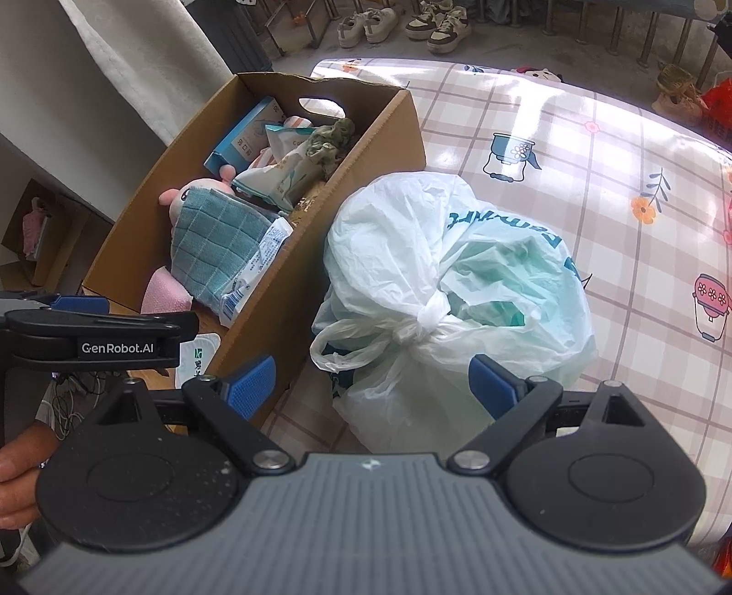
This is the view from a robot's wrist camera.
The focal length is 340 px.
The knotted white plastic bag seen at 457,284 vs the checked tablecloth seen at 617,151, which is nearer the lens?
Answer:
The knotted white plastic bag is the nearer one.
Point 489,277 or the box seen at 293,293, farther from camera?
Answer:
The box seen at 293,293 is further.
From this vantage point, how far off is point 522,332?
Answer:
It's about 17.9 centimeters away.
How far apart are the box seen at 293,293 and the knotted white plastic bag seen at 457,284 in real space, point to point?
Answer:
I'd say 15.4 centimeters.
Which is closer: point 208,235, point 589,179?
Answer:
Should be point 589,179.
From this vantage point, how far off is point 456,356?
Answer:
Approximately 18.8 centimeters.
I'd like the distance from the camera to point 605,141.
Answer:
The camera is 35.0 centimeters from point 605,141.
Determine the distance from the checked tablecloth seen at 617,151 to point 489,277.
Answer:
They're about 32.5 centimeters apart.
